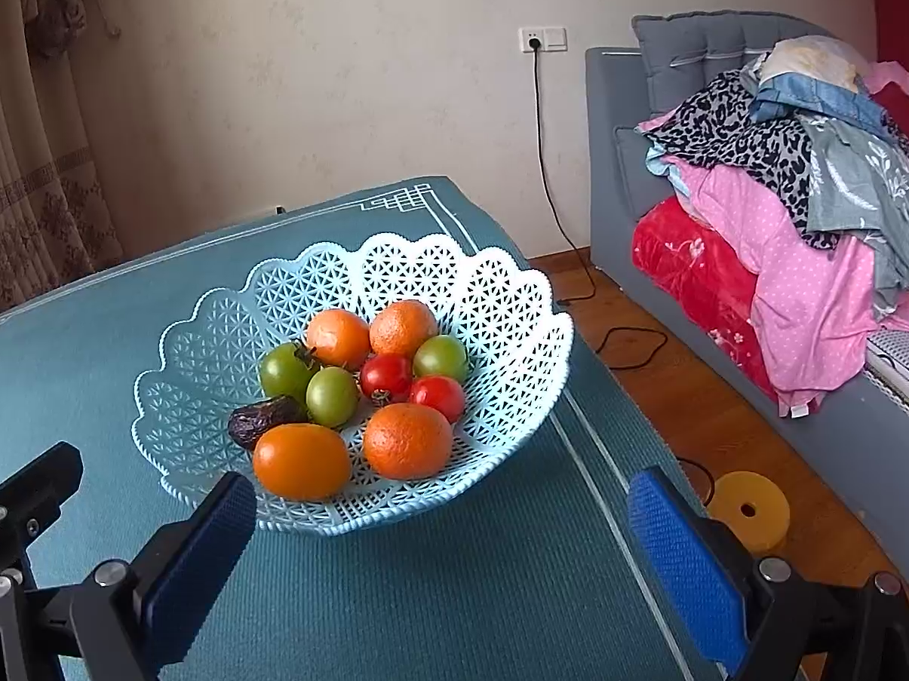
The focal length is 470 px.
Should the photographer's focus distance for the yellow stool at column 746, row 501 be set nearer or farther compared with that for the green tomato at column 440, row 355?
farther

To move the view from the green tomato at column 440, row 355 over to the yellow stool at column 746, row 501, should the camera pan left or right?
right

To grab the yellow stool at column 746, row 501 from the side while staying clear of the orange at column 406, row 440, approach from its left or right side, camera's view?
right

